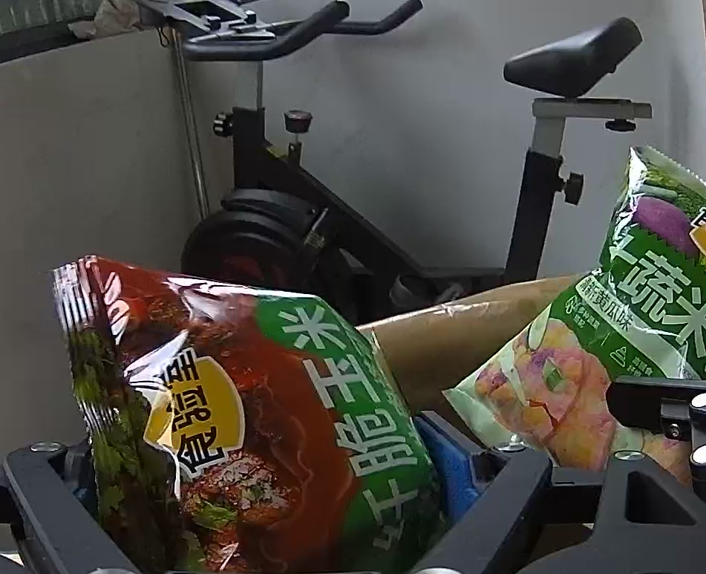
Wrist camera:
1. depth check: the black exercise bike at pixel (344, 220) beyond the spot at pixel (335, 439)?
yes
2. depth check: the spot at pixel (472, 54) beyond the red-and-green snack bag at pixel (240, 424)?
yes
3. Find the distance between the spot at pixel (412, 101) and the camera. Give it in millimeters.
1212
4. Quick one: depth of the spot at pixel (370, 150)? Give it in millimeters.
1315
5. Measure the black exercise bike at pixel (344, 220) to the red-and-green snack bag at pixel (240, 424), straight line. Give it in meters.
1.018
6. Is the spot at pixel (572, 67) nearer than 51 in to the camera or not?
yes
